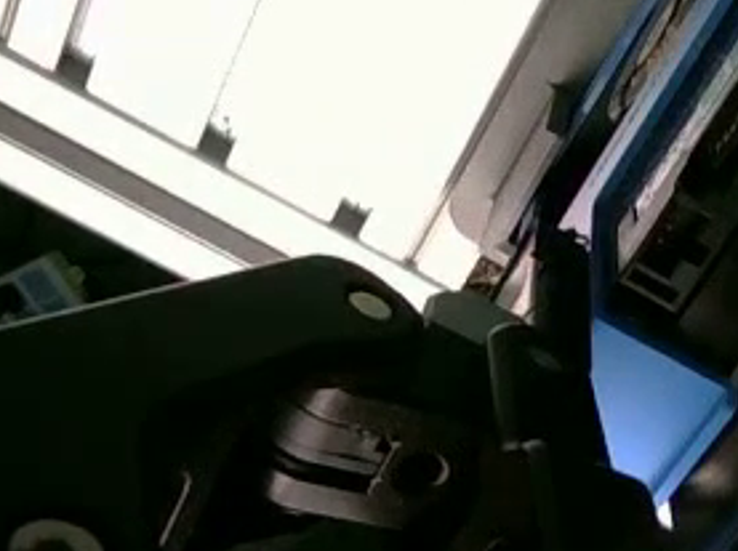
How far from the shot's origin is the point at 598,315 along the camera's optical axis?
0.125 metres

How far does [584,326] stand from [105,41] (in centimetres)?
20.3

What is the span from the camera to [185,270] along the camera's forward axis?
31.3 cm

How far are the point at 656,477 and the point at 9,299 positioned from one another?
1248mm

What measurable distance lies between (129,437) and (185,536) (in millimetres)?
17

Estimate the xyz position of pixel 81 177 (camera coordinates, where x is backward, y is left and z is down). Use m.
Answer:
(-0.308, 0.076, -0.026)

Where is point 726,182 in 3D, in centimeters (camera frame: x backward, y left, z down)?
(-12.9, -4.5, -1.2)

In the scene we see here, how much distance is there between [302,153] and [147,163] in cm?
4.3

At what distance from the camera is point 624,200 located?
0.481 feet

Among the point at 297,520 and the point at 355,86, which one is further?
the point at 355,86

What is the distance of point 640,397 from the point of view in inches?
4.97

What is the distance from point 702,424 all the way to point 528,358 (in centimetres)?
2.9

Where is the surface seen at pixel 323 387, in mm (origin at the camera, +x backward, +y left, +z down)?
(-102, 4, 11)

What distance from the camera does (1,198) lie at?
4.144ft

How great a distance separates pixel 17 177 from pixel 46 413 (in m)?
0.243

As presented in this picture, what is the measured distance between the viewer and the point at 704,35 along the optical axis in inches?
5.69

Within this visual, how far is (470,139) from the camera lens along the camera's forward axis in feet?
0.919

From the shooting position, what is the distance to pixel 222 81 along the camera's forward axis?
289 mm

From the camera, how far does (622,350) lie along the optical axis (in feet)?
0.406
